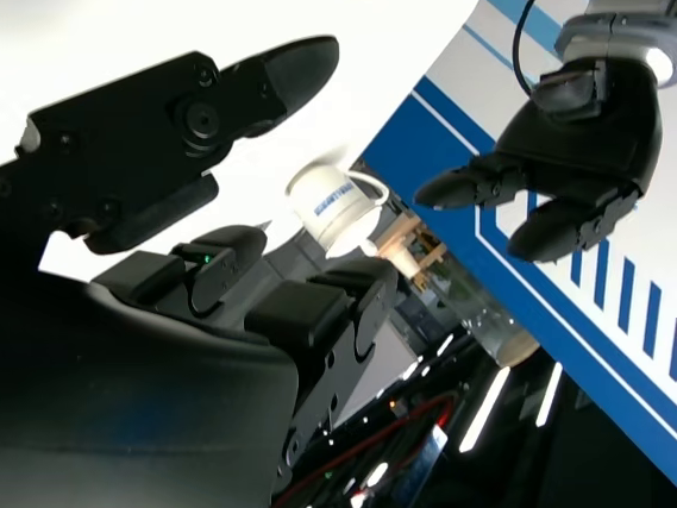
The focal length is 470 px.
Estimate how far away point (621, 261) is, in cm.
92.5
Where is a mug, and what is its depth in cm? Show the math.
Pixel: (337, 213)
Edges: (315, 165), (367, 236)
Apparent size = √((367 − 315)² + (236 − 165)²) = 88 px
Physical size ≈ 10.7 cm
Distance from the camera = focal length × physical size ÷ apparent size = 470 × 10.7 ÷ 88 = 57.1 cm
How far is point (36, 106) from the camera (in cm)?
23.5
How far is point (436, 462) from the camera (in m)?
3.656
